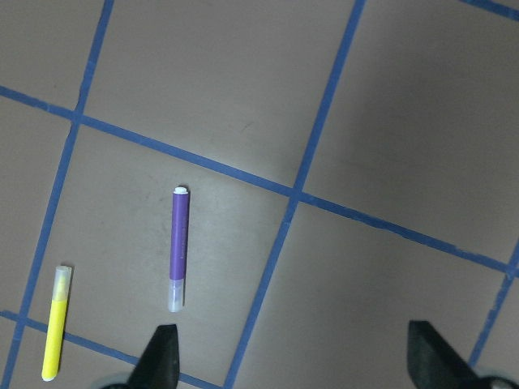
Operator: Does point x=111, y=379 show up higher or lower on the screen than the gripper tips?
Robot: In the image, point x=111, y=379 appears lower than the gripper tips.
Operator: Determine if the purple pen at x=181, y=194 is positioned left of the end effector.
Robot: Yes.
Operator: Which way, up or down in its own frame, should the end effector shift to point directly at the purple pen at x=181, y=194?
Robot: Move the gripper up.
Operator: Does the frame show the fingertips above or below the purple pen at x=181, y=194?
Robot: The fingertips appear below the purple pen at x=181, y=194 in the frame.
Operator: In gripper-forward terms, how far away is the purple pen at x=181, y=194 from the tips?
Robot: Estimated 234 millimetres.
